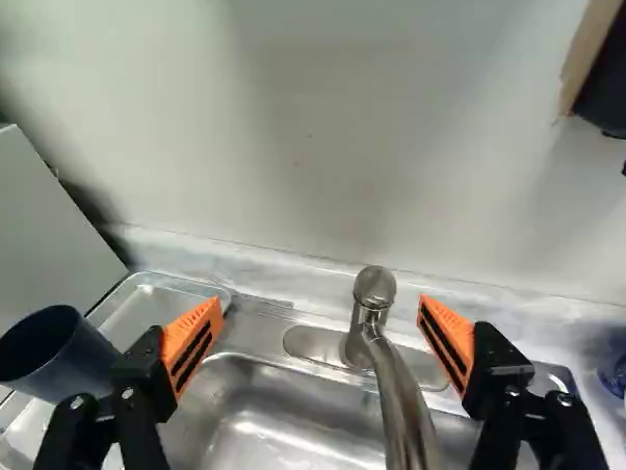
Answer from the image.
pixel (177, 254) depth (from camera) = 484mm.
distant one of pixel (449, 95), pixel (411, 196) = Pixel (411, 196).
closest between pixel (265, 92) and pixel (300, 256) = Pixel (265, 92).
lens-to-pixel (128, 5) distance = 257mm.
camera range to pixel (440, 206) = 306mm.
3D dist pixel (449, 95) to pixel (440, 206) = 124mm.
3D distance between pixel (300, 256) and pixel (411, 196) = 207mm.
